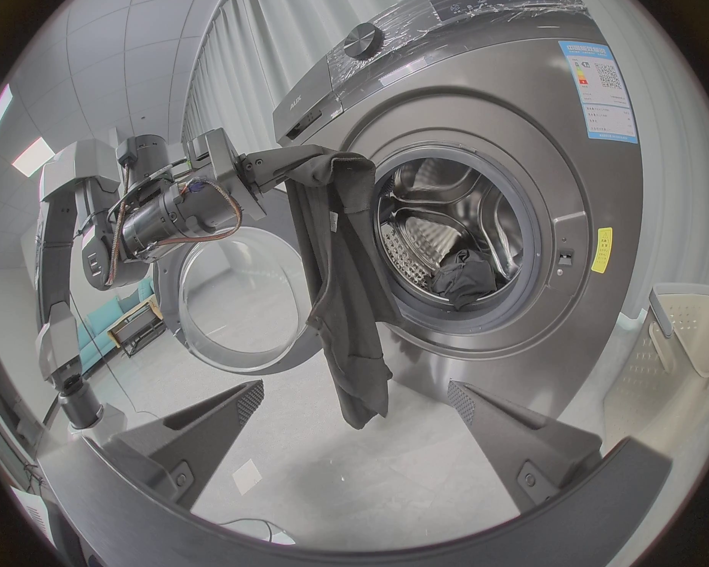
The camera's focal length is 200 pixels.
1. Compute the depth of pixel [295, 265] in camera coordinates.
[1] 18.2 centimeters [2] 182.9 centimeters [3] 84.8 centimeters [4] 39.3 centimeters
4
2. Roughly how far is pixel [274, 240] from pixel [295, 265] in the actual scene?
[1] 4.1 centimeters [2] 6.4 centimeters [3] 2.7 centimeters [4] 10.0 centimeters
2
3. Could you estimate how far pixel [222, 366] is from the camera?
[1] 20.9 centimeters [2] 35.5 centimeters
2
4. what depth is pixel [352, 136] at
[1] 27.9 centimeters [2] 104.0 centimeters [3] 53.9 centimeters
1
